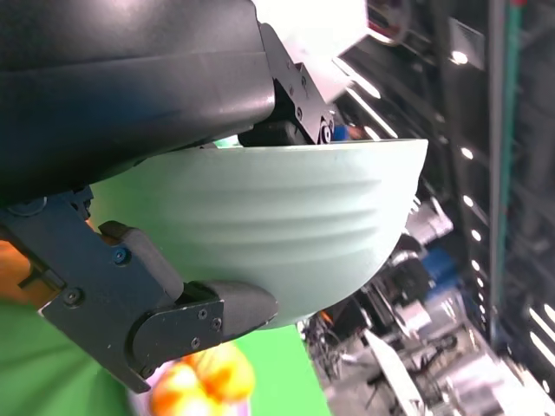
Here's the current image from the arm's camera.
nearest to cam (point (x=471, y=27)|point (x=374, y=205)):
point (x=374, y=205)
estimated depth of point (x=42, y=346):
0.9 feet
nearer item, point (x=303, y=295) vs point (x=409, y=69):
point (x=303, y=295)
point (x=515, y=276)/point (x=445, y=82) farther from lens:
point (x=515, y=276)
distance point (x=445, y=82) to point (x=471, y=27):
2.9 feet
